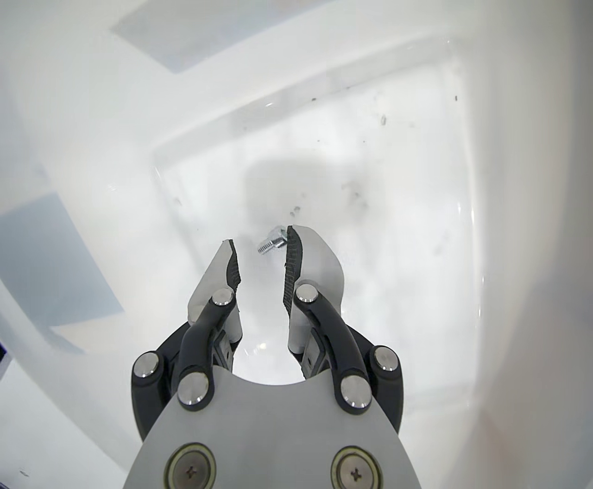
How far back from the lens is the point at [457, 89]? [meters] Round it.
approximately 0.10 meters
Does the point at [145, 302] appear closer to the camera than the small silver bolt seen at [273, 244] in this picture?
nope
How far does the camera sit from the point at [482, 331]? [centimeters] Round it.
approximately 15 centimeters
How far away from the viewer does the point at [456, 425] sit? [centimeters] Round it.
approximately 20 centimeters
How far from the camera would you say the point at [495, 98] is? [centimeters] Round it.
approximately 10 centimeters
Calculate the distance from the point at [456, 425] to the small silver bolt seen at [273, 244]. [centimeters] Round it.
approximately 25 centimeters
